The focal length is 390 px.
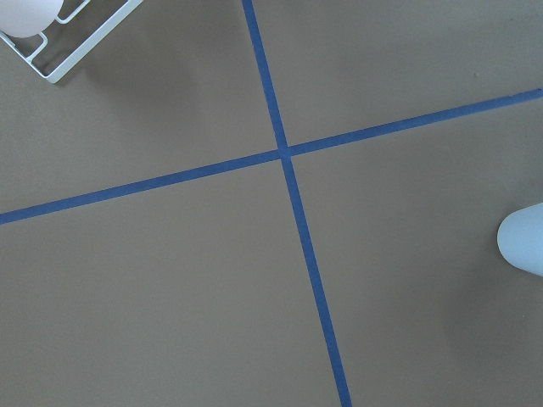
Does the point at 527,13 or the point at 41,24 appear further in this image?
the point at 527,13

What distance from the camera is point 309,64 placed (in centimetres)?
38.9

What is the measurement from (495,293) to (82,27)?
0.47 meters

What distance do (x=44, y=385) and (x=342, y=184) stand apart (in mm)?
336

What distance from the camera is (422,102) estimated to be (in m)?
0.39

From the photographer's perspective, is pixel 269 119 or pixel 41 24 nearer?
pixel 41 24

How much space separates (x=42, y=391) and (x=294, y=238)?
27.3cm

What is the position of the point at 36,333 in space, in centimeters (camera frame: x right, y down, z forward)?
(-22.0, 11.9, 36.6)

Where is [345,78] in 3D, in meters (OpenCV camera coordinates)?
(0.073, -0.126, 0.389)

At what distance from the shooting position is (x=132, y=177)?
378mm

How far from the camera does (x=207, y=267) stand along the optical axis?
37.4cm

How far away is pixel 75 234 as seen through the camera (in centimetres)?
37.3

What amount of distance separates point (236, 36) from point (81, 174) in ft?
0.66

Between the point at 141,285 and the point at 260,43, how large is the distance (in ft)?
0.85

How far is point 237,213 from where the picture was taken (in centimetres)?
37.8

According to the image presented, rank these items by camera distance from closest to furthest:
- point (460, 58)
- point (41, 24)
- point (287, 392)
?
point (41, 24), point (287, 392), point (460, 58)

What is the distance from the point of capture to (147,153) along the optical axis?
0.38 m

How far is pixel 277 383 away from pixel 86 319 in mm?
189

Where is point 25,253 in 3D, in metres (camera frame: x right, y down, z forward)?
(-0.233, 0.045, 0.371)

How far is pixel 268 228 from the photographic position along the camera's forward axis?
0.38m

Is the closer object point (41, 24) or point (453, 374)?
point (41, 24)

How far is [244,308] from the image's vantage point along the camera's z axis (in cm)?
37.2

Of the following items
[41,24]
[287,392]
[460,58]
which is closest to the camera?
[41,24]
